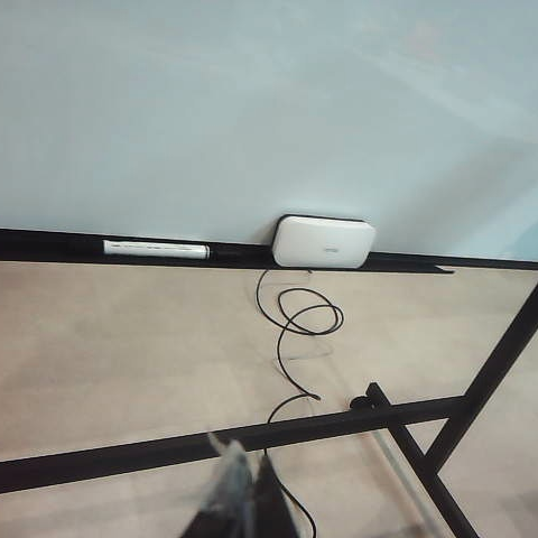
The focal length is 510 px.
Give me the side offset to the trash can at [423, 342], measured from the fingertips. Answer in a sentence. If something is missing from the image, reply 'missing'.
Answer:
missing
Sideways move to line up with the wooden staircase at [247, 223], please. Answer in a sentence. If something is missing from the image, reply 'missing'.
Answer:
missing
At which pixel can you see the board, and how far away, in inches? If something is missing from the image, reply 'missing'.
Answer:
[213, 112], 19.0 inches
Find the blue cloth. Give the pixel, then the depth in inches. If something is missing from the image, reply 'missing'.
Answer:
missing
